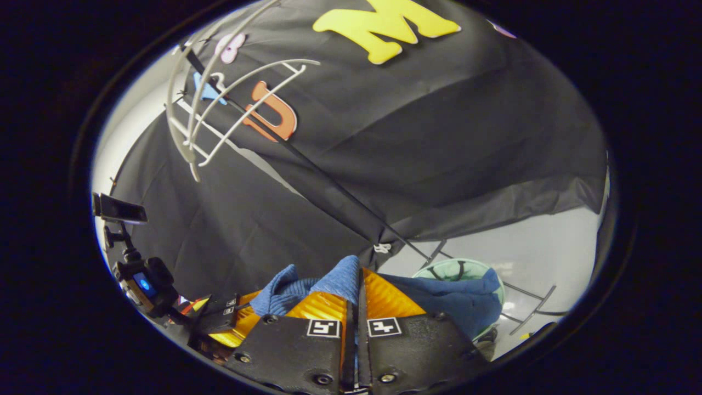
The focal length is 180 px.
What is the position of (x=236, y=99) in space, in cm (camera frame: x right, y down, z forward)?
(-45.6, -45.9, 45.9)

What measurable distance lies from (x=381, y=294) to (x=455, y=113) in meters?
0.576

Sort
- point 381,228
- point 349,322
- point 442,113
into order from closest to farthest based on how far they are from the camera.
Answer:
1. point 349,322
2. point 442,113
3. point 381,228

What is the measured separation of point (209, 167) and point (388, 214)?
89.7 cm

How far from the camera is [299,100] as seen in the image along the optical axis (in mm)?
483

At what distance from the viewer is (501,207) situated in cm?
67.6

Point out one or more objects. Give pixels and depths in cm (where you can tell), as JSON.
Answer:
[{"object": "blue garment", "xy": [334, 282], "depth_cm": 11.5}, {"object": "thin black rack pole", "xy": [350, 195]}, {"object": "bare white hanger", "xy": [233, 127]}, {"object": "light-green hamper", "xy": [438, 267]}]

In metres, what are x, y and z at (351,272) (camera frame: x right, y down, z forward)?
(-0.001, 0.063, 0.128)

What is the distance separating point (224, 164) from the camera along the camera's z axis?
64.5 cm

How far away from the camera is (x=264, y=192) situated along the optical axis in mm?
762

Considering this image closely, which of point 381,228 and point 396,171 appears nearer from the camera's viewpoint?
point 396,171

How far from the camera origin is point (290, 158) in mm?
673

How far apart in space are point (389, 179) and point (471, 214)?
0.504 meters

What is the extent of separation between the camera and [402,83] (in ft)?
1.260

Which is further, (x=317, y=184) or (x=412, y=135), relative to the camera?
(x=317, y=184)

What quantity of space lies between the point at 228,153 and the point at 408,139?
29.91 inches

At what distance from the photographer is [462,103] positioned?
37.0 centimetres

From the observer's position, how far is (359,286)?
4.46 inches
